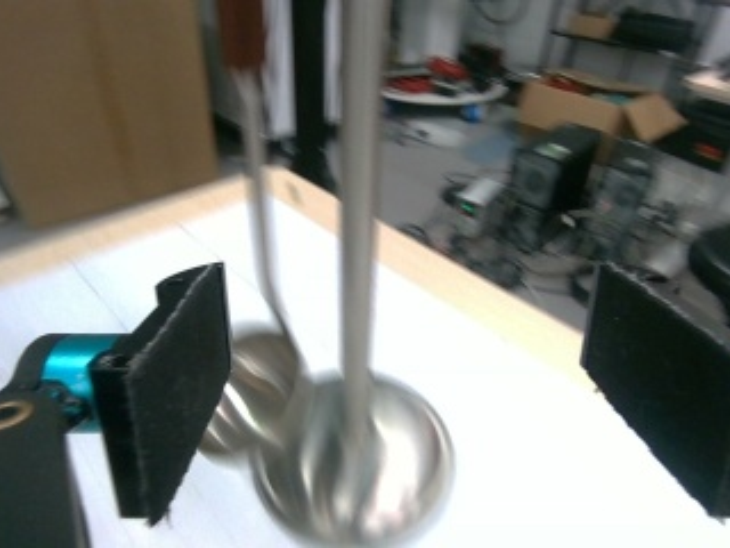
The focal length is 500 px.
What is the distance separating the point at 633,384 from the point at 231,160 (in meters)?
2.403

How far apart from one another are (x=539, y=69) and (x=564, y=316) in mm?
2167

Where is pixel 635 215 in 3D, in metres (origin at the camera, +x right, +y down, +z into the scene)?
(0.870, -0.188, 1.609)

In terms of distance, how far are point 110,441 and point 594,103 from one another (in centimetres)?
265.1

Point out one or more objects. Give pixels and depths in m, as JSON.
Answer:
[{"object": "stand", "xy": [363, 457], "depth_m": 0.351}]

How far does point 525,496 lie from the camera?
34.3cm

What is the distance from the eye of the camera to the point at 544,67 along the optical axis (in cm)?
312.5

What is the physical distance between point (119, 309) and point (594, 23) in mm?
3088

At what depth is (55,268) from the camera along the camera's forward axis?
53.2cm

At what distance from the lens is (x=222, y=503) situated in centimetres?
32.9

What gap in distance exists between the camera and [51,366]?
0.238ft

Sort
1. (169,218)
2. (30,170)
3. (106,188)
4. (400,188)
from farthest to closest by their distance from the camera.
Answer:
(400,188) > (106,188) > (30,170) > (169,218)

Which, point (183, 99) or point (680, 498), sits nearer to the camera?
point (680, 498)

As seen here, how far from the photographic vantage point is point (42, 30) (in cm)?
153.2

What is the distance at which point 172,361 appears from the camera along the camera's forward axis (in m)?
0.075

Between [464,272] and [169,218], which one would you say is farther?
[169,218]

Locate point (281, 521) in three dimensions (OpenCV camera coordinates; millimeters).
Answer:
(-54, 161, 319)

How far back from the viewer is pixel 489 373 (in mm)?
435
